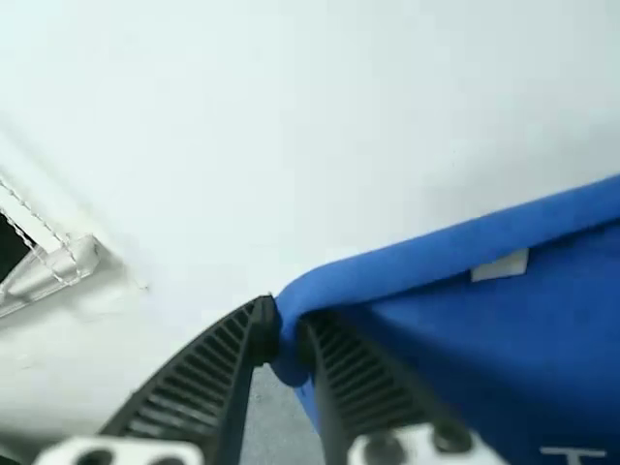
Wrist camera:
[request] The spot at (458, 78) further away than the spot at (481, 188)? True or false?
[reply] False.
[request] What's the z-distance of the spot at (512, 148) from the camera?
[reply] About 425 mm.
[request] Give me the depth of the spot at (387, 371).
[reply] About 98 mm.
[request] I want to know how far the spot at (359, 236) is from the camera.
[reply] About 489 mm.
